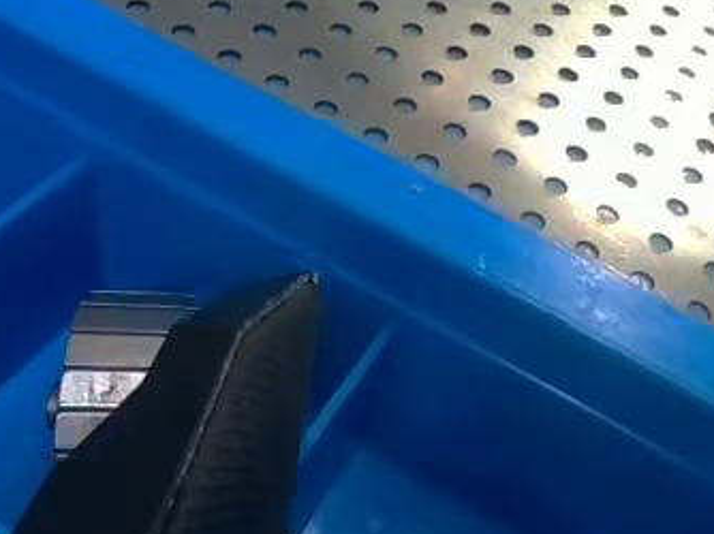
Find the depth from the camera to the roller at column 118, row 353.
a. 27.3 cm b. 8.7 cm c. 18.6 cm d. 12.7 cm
d. 12.7 cm
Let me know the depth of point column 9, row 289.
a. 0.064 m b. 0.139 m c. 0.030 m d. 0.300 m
b. 0.139 m
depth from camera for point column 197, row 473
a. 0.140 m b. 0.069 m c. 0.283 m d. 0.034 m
b. 0.069 m
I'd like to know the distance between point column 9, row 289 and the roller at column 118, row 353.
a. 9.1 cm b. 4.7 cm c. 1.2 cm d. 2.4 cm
d. 2.4 cm
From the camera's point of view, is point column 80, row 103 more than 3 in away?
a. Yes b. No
a. Yes
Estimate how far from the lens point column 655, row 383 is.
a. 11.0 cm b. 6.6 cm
a. 11.0 cm
